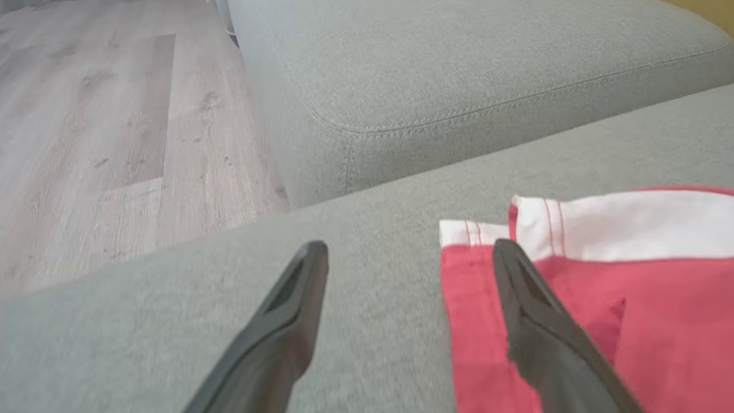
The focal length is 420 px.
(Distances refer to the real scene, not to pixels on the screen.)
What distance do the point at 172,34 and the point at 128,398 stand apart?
2.08 metres

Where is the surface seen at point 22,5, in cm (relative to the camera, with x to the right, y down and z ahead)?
(-216.5, -126.7, 280.6)

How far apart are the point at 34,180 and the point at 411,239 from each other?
3.945 ft

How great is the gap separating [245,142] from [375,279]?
38.66 inches

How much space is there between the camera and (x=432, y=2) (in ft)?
1.81

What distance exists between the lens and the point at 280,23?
0.64 meters

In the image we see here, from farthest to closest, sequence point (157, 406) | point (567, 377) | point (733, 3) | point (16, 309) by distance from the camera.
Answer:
point (733, 3) > point (16, 309) > point (157, 406) > point (567, 377)

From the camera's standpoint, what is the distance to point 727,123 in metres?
0.25

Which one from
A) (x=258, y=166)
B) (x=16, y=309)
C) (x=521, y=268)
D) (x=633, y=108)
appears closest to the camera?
(x=521, y=268)

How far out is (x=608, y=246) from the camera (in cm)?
16.2

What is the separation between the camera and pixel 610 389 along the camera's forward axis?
61mm

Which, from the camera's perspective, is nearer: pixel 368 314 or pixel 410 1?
pixel 368 314

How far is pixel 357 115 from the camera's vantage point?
0.40 m

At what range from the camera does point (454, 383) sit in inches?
5.33

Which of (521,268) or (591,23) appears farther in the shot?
(591,23)

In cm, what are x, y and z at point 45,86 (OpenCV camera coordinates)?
(-113.7, -42.5, 158.4)

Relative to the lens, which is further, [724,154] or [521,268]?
[724,154]

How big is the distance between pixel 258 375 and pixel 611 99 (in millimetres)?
472

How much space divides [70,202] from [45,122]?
1.732 ft

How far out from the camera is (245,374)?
0.235 ft

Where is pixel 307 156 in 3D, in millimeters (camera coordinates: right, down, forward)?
(-59, -50, 438)

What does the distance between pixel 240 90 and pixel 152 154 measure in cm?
36.1

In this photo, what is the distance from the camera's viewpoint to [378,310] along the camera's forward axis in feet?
0.54
